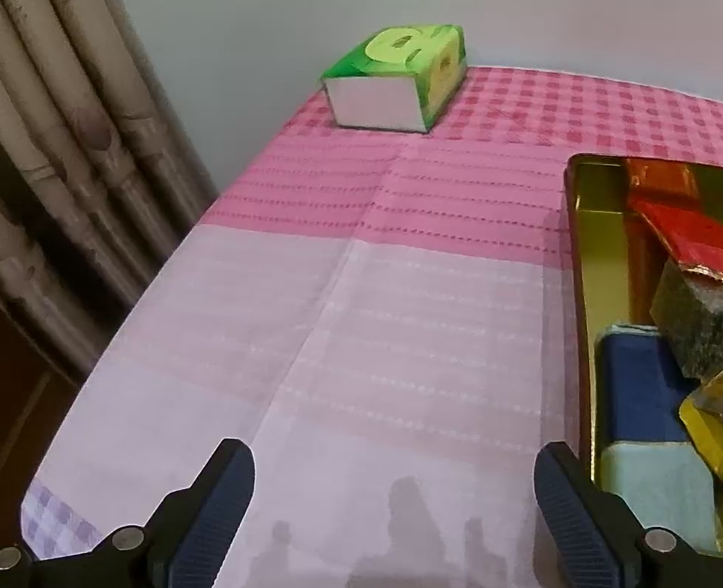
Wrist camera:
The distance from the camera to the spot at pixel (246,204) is 36.2 cm.
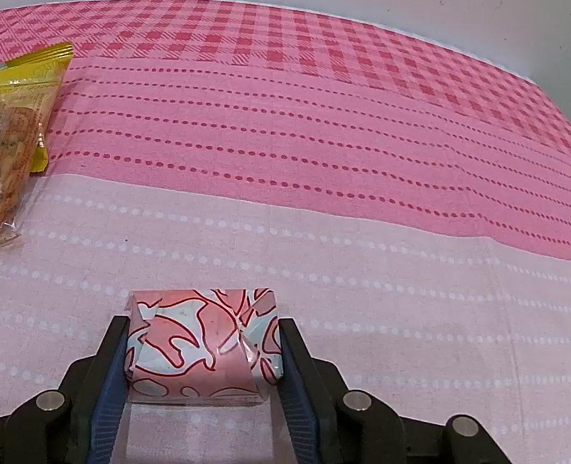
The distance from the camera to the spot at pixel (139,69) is 22.9 cm.
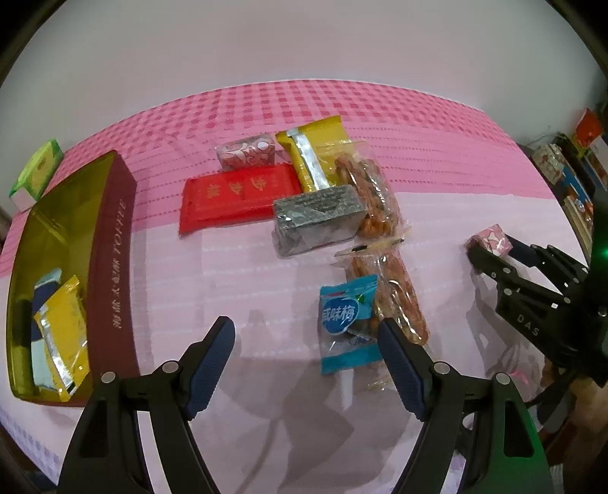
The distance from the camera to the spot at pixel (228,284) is 15.6 cm.
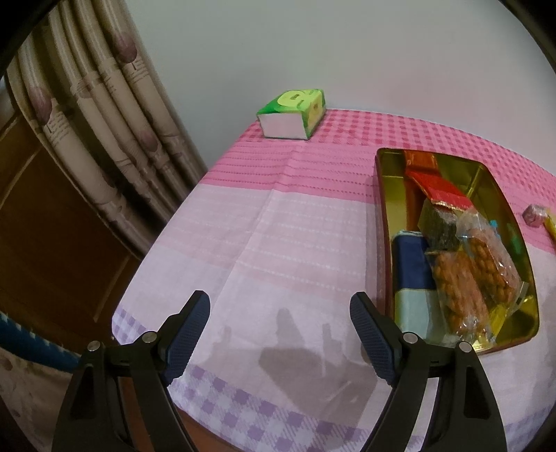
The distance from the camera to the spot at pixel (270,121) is 35.2 cm.
